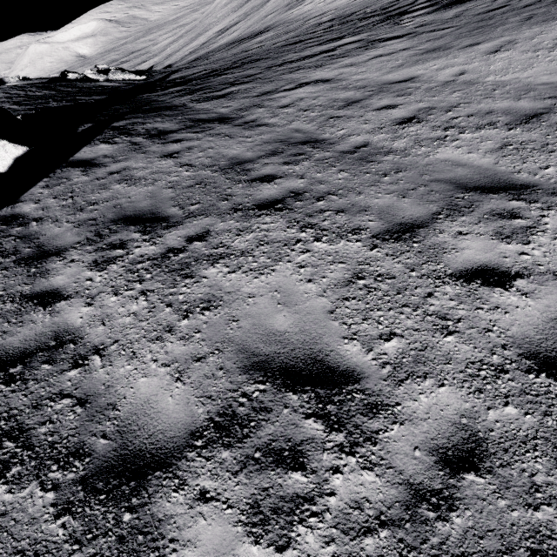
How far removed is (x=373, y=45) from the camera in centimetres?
1139

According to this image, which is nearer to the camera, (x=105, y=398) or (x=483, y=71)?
(x=105, y=398)

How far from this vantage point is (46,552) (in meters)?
2.15

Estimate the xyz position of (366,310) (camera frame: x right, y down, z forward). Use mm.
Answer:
(1012, 364, 3189)

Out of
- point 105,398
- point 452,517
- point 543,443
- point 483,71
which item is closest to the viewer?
point 452,517

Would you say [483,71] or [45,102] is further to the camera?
[45,102]

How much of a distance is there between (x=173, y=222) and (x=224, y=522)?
13.9 ft

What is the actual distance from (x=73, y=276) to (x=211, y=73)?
54.9ft

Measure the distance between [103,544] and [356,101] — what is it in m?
9.77

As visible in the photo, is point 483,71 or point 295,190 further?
point 483,71

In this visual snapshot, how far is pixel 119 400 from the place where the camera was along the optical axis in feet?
9.61

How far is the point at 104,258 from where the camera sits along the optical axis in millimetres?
4500

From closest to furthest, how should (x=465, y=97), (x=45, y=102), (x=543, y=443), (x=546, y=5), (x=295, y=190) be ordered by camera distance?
1. (x=543, y=443)
2. (x=295, y=190)
3. (x=465, y=97)
4. (x=546, y=5)
5. (x=45, y=102)

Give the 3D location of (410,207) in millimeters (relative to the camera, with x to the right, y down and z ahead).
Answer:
(2003, -1077, 4230)

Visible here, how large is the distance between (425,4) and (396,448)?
20.1 meters

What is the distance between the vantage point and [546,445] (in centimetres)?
217

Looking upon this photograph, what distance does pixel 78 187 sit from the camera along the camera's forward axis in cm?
654

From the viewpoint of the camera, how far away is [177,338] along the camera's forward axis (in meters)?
3.32

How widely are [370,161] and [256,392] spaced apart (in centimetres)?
487

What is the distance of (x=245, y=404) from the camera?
8.92 feet

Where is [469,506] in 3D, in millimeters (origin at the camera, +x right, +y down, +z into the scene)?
(1385, 1650, 2020)

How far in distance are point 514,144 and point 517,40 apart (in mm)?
5395

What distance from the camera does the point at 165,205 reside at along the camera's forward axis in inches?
213
